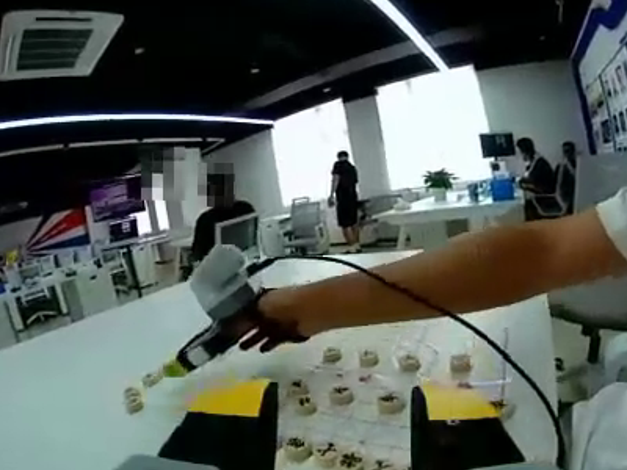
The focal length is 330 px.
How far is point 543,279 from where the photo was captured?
0.916ft

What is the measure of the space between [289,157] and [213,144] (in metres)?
1.746

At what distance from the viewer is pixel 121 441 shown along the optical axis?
293mm

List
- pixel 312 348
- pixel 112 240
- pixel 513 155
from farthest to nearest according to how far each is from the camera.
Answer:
pixel 513 155
pixel 112 240
pixel 312 348

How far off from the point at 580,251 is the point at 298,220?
453.7cm

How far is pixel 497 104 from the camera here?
12.782 feet

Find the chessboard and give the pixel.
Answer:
(413, 379)

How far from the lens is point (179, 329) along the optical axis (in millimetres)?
686

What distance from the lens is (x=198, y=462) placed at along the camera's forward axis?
6.3 centimetres

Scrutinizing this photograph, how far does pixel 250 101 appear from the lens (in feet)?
16.759

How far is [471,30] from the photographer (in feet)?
10.303

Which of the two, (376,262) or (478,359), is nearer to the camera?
(478,359)

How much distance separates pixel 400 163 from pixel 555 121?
2448 millimetres

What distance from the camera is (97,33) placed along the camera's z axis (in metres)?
1.694

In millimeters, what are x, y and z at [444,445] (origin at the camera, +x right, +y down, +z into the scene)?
(32, 52, 65)

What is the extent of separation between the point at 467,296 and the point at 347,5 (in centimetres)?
349.3

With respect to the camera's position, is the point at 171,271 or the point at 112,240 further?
the point at 171,271

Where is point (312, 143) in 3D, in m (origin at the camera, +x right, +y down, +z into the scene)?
(-0.023, -1.589, 5.619)
